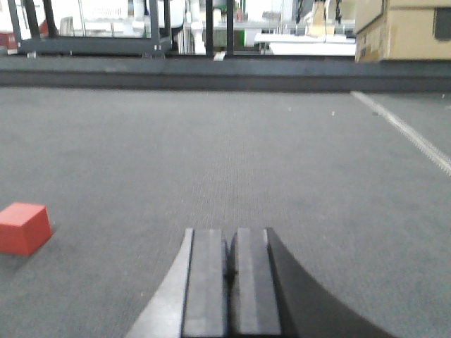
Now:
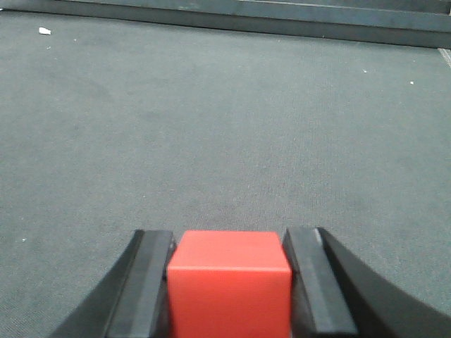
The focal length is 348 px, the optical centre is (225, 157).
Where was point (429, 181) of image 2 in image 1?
[366, 179]
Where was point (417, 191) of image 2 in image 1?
[357, 188]
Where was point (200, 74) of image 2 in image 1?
[128, 119]
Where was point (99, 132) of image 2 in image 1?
[5, 170]
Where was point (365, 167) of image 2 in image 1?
[303, 174]
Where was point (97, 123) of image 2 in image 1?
[4, 163]
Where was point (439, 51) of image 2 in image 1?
[351, 93]
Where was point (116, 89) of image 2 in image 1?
[32, 135]
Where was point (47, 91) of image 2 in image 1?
out of view
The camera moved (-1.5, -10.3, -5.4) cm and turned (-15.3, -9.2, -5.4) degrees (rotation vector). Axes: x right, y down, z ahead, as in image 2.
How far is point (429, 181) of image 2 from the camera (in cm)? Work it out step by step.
Match in image 1: (366, 179)
Lens distortion: small
Without the rotation = (366, 179) rotated by (15.3, 9.2, 5.4) degrees = (441, 100)
Parallax in y = 100 - 181 = -81 px
Pixels from centre = 100 - 157 = -57 px
Depth = (focal length · move down - pixels from centre · move ahead) / parallax = (348 · (-10.3) - (-57) · (-5.4)) / (-81) = (-3584.4 - 307.8) / (-81) = -3892.2 / (-81) = 48.1 cm
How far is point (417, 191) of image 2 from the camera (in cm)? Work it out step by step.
Match in image 1: (357, 188)
Lens distortion: small
Without the rotation = (357, 188) rotated by (15.3, 9.2, 5.4) degrees = (428, 109)
Parallax in y = 109 - 191 = -82 px
Pixels from centre = 109 - 157 = -48 px
Depth = (focal length · move down - pixels from centre · move ahead) / parallax = (348 · (-10.3) - (-48) · (-5.4)) / (-82) = (-3584.4 - 259.2) / (-82) = -3843.6 / (-82) = 46.9 cm
